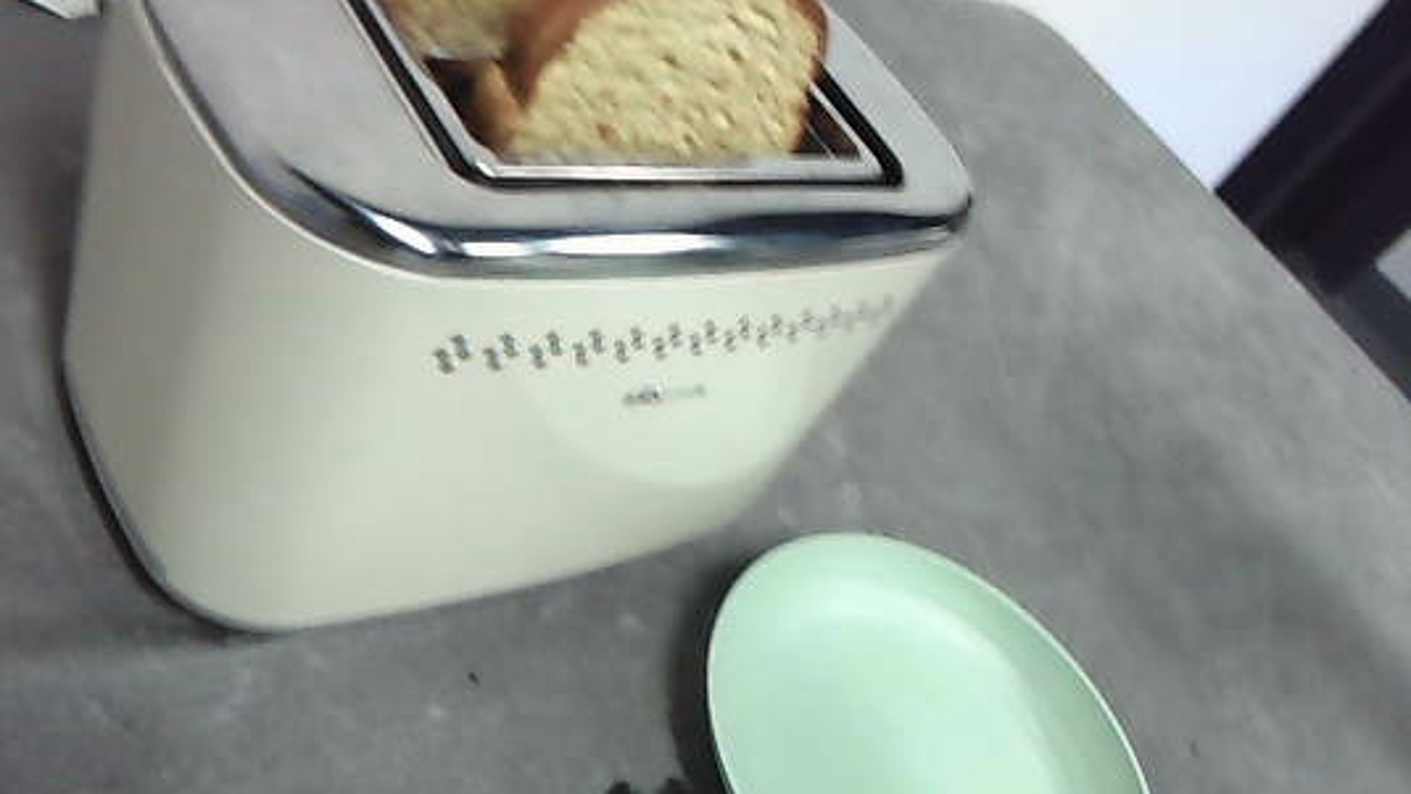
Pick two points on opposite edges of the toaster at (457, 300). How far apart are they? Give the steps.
Physical size ≈ 24.7 cm
Opposite edges: (82, 209), (835, 393)
Size in the image = √((835 − 82)² + (393 − 209)²) = 775 px
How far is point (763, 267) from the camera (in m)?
0.329
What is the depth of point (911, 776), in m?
0.475
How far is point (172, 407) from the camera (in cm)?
32.5
